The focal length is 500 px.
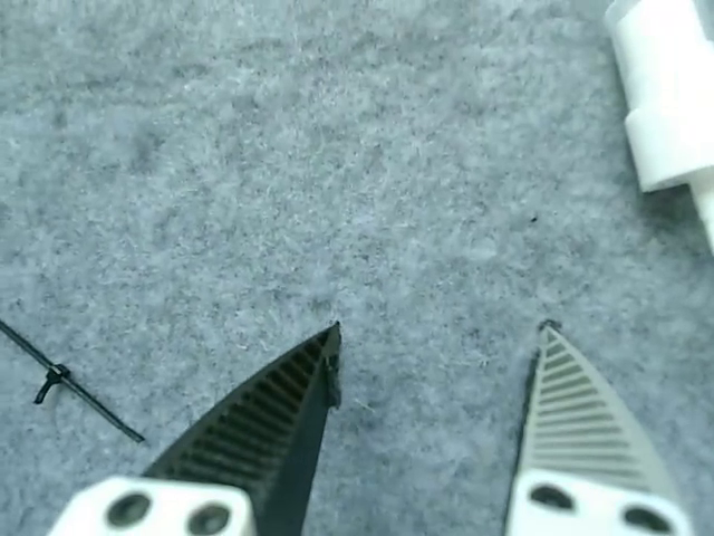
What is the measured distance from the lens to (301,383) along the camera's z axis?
110mm

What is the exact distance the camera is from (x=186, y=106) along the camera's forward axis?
142 millimetres

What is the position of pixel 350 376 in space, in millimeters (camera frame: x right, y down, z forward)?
(-1, 29, 133)

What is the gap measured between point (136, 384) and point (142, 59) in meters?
0.094

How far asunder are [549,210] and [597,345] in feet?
0.111

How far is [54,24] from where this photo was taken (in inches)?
5.93

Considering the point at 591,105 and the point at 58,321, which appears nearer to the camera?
the point at 591,105

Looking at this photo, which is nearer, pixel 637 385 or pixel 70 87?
pixel 637 385

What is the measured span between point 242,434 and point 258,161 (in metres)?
0.075

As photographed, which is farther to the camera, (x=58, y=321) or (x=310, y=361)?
(x=58, y=321)

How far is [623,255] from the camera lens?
0.118m

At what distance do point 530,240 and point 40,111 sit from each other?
0.147m

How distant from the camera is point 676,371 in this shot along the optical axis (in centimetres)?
11.6

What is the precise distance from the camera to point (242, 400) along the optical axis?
102mm

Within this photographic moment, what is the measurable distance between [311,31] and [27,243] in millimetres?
107

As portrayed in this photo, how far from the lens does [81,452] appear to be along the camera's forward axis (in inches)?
6.04

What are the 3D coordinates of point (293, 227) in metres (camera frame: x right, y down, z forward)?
(-0.017, -0.011, 0.136)

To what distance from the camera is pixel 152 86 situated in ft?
0.472

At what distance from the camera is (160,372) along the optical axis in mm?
146

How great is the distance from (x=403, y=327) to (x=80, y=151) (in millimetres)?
108

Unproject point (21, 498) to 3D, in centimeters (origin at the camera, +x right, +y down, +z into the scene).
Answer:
(-10.6, 7.3, 15.9)
